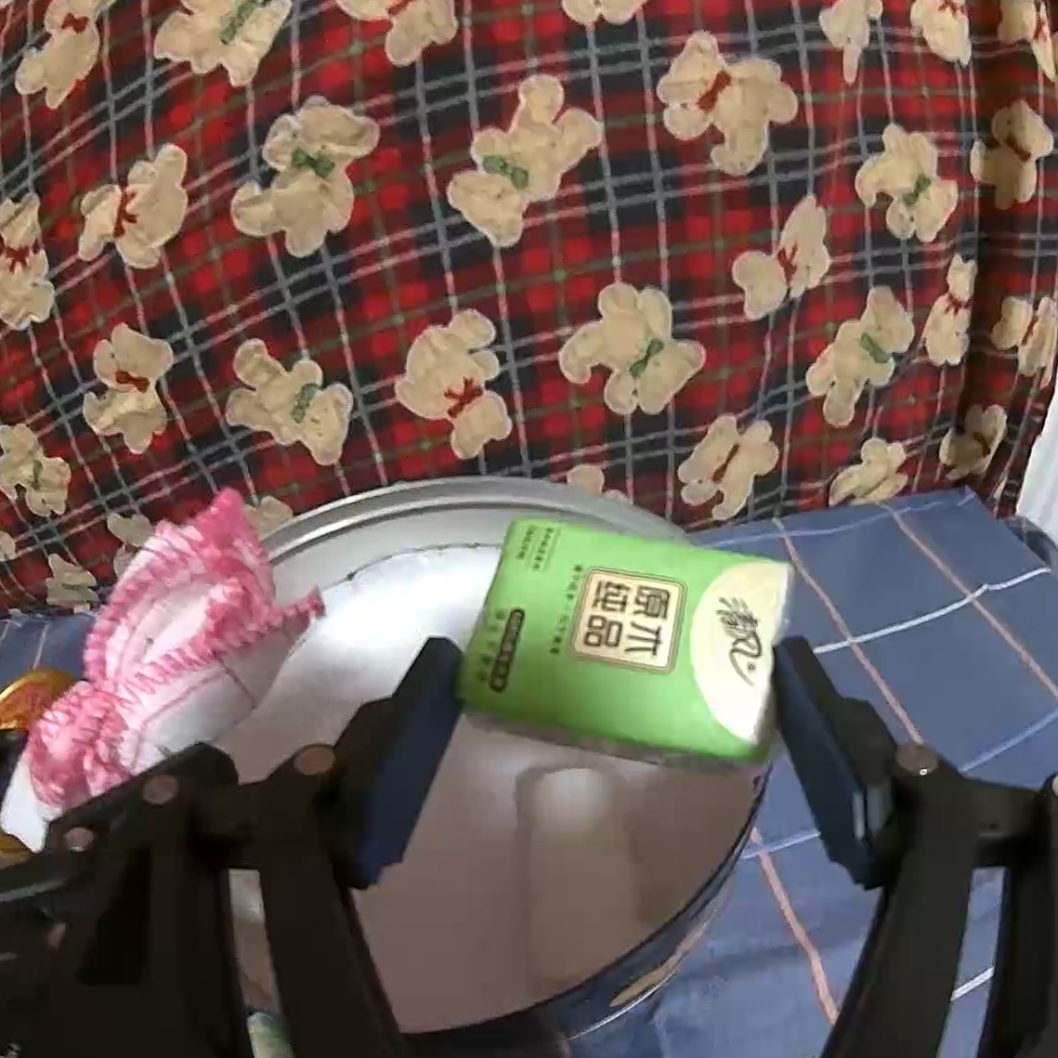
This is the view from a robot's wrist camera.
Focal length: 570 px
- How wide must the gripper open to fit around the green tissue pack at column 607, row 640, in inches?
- Probably around 2.4 in.
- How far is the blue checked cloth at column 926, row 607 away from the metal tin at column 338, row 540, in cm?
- 33.8 cm or so.
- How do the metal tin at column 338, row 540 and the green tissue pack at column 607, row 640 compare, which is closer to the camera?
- The nearer one is the green tissue pack.
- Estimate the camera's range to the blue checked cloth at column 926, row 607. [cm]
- The depth is 29.2 cm.
